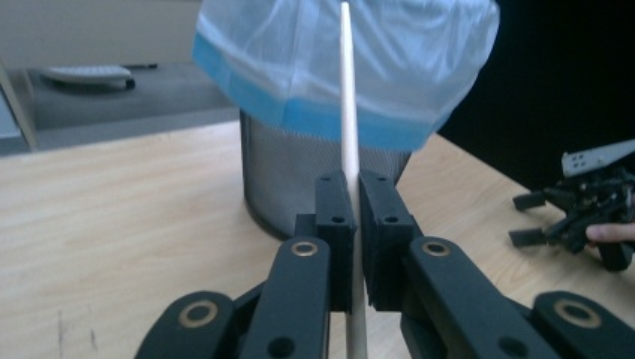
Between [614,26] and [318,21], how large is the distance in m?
1.116

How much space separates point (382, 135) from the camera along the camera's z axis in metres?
0.244

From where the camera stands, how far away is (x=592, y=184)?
38.8 centimetres

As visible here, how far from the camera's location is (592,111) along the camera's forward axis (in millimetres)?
963

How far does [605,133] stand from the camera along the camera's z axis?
94.8cm

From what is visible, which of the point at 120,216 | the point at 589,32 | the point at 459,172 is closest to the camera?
the point at 120,216

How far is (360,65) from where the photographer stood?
21.0 centimetres

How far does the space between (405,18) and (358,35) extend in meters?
0.031

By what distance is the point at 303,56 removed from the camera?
0.209 metres

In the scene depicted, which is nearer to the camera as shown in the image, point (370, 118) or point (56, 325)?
point (370, 118)

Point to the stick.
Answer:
(349, 112)

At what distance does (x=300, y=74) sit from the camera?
214 millimetres

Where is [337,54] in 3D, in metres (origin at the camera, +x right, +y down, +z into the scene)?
(0.014, -0.080, 0.208)

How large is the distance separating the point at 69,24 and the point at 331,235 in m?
1.523

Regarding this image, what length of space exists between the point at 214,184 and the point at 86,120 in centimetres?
148.1

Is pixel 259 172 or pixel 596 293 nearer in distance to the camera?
pixel 259 172

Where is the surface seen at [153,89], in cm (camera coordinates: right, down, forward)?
(-97.1, -53.7, 192.0)

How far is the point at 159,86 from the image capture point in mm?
1957
